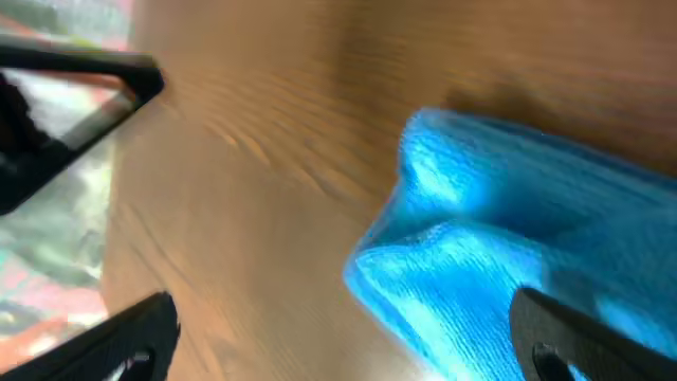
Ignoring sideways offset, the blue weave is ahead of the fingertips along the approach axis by 4.7 cm.
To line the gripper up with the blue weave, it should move 7.2 cm to the right and 0.7 cm up.
